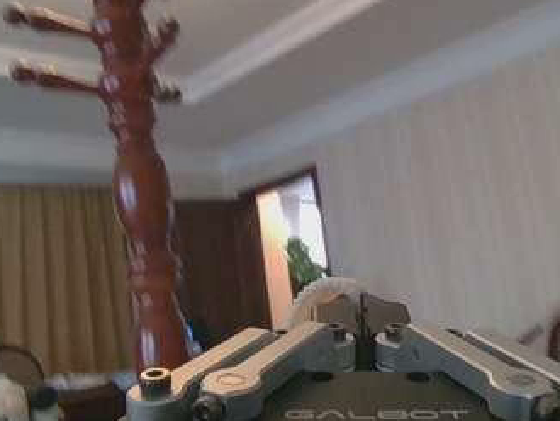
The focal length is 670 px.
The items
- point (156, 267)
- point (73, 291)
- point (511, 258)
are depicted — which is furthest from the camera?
point (73, 291)

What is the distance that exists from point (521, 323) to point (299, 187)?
200.5 centimetres

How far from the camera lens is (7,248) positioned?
15.985 ft

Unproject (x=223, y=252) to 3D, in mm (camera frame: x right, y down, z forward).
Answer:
(-438, 318, 5270)

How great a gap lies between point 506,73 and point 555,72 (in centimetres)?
30.4

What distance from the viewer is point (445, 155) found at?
4.089 metres

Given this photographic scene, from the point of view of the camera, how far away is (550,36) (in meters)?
3.557

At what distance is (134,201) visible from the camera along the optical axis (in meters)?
0.935

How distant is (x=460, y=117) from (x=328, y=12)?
117.0cm

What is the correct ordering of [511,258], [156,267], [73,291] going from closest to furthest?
1. [156,267]
2. [511,258]
3. [73,291]

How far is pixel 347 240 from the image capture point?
4699mm

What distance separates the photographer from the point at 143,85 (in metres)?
0.963

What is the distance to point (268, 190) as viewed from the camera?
17.259 ft

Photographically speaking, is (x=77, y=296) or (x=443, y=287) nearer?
(x=443, y=287)

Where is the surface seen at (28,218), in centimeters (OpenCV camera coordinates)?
(-182.8, 4.9, 495.8)

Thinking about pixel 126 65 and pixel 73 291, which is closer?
pixel 126 65

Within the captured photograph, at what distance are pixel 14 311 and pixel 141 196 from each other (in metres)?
4.240

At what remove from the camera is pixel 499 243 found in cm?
379.1

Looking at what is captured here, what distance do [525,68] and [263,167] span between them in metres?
2.306

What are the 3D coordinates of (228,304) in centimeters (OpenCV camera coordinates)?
(-39.0, 71.5, 519.5)

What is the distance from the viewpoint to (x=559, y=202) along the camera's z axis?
11.601ft

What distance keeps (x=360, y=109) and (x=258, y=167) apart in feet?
3.780
